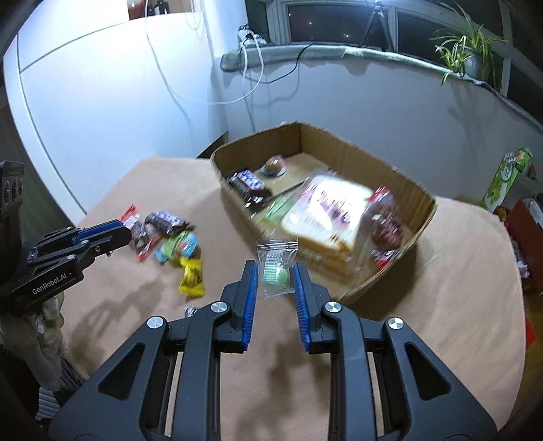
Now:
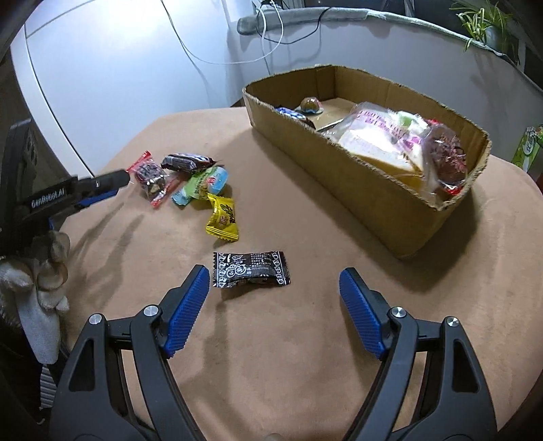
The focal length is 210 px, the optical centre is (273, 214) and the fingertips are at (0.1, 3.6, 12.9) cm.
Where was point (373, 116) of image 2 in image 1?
[317, 192]
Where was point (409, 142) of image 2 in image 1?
[346, 219]
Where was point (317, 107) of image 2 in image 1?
[279, 168]
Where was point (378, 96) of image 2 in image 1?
[337, 156]
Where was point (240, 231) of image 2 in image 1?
[205, 288]
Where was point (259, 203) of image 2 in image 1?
[220, 265]
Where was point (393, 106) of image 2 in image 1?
[346, 171]
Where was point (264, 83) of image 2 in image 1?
[231, 148]
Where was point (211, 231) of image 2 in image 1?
[183, 290]
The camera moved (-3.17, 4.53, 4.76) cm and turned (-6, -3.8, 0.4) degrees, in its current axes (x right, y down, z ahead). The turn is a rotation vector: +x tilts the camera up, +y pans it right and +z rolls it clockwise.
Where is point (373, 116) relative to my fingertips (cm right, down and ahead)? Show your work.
Match in image 1: (317, 192)
Lens distortion: too large to triangulate
Estimated depth ≈ 16.9 cm
Right of the camera ≈ 9.6 cm
Down from the camera ≈ -9.4 cm
Offset = (right, down, depth) − fingertips = (9.6, -9.4, 16.9) − (0.1, 3.6, 12.9) = (9.5, -13.0, 4.0) cm
Is that point where the fingertips would close? no
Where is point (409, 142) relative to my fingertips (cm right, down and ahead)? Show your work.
Match in image 1: (346, 219)
Lens distortion: too large to triangulate
Estimated depth ≈ 15.0 cm
Right of the camera ≈ 12.1 cm
Down from the camera ≈ -6.3 cm
Offset = (right, down, depth) − fingertips = (12.1, -6.3, 15.0) − (0.1, 3.6, 12.9) = (12.0, -9.9, 2.1) cm
Is that point where the fingertips would close? no
